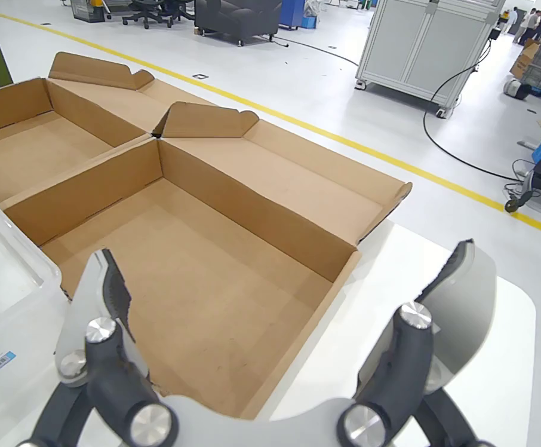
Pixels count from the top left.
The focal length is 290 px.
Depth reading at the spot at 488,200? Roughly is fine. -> approximately 164 cm
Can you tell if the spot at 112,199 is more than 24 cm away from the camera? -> yes
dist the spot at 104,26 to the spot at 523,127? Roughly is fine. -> approximately 475 cm
